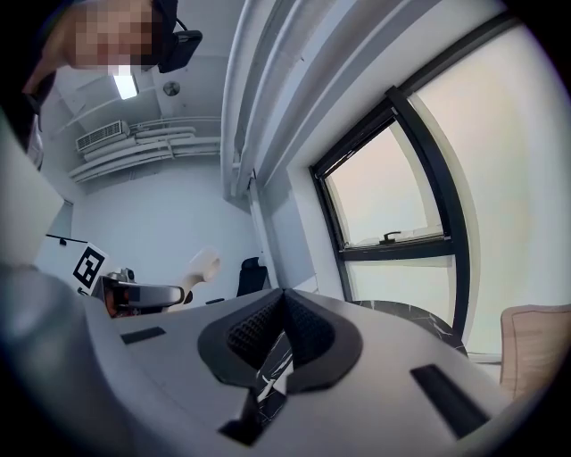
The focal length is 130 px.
<question>In this photo, does the handset @ 203,265 lie less than 400 millimetres from the point the shot was taken from? Reply YES or NO.</question>
<answer>YES</answer>
<question>In this photo, does point 335,258 lie less than 700 millimetres from the point the shot was taken from? Reply YES or NO.</question>
<answer>NO</answer>
<question>In this photo, does point 174,253 lie less than 900 millimetres from the point the shot was taken from? Reply YES or NO.</question>
<answer>NO</answer>
